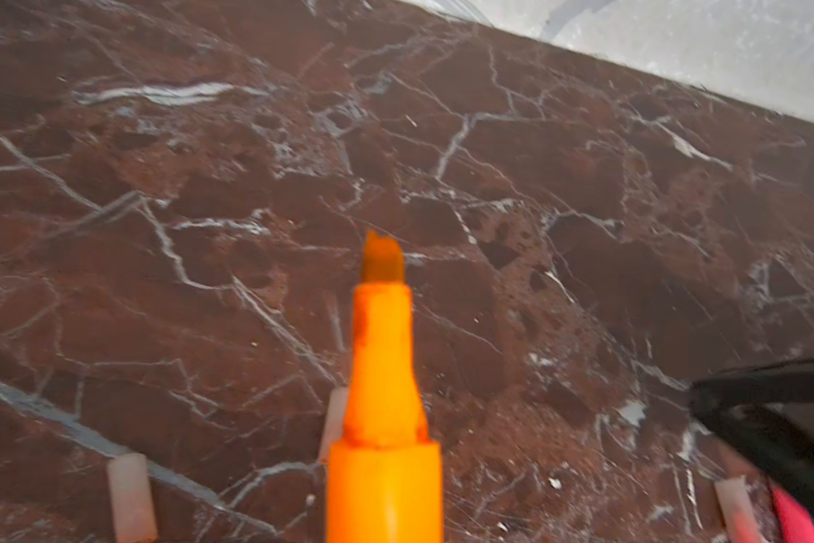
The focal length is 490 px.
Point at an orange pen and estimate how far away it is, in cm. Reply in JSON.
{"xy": [384, 537], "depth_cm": 5.7}
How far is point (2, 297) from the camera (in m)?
0.250
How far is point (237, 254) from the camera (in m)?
0.295
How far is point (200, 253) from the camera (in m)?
0.290
